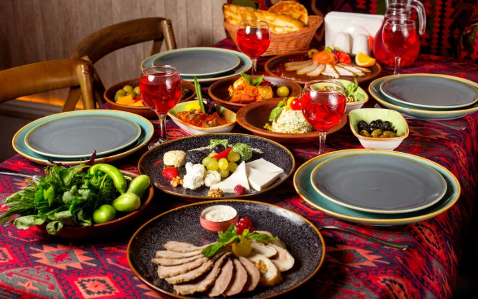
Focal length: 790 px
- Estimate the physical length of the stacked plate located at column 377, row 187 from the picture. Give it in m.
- 0.3 m
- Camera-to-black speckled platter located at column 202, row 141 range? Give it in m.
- 1.6 m
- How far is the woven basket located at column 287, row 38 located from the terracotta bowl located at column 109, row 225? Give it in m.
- 1.0 m
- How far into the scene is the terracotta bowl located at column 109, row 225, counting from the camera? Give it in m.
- 1.2 m
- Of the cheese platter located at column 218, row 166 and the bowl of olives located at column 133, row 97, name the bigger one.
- The cheese platter
